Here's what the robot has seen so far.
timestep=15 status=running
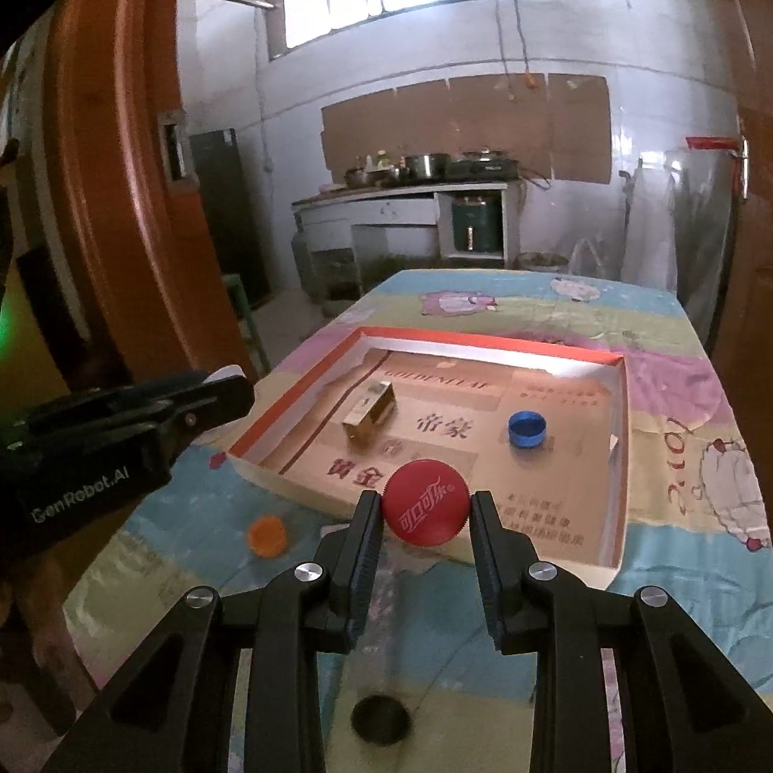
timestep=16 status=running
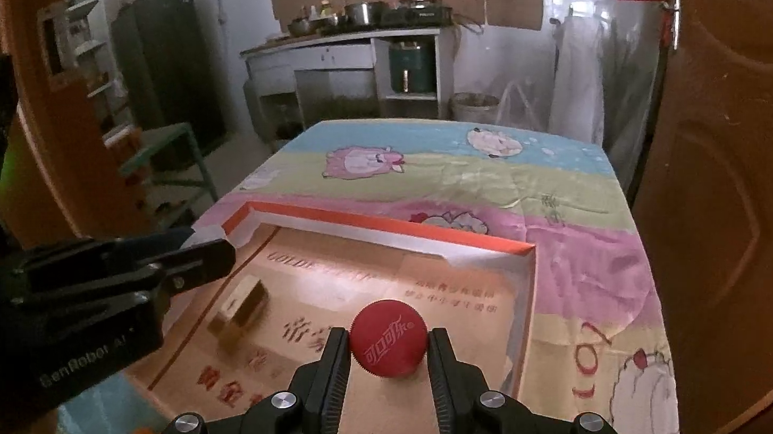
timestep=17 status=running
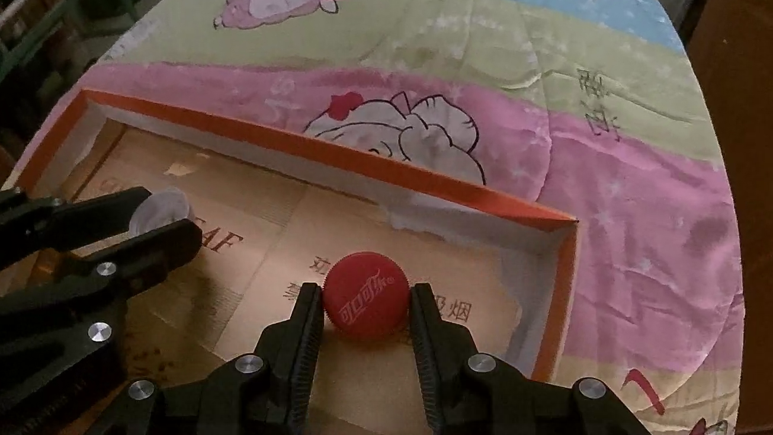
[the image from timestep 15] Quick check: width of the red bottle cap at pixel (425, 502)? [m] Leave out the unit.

0.028

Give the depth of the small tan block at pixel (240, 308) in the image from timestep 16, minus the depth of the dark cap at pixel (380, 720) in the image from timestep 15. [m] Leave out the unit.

0.107

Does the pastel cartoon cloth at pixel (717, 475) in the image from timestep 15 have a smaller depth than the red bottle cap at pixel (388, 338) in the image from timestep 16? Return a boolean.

False

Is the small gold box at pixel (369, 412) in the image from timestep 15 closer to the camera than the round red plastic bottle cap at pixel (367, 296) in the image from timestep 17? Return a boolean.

False

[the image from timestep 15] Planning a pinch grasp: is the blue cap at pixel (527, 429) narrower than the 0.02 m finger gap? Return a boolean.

False

